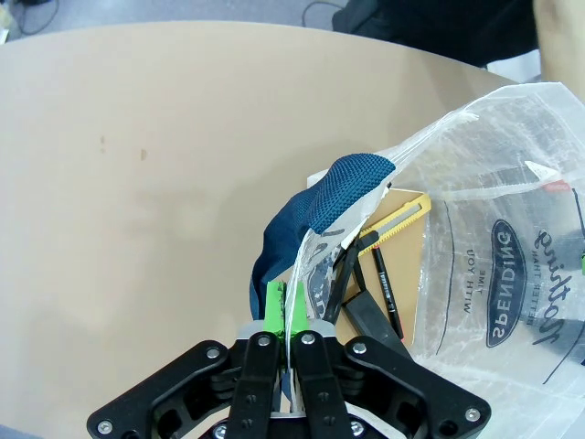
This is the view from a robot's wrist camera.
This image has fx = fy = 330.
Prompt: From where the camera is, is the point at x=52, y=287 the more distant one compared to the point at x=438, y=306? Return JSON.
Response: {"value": false}

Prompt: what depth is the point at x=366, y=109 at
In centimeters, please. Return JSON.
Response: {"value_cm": 41.5}

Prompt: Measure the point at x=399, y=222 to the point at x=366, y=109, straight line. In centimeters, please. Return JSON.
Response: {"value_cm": 15.6}

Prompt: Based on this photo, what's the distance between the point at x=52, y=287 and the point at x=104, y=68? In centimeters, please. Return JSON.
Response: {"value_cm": 28.7}

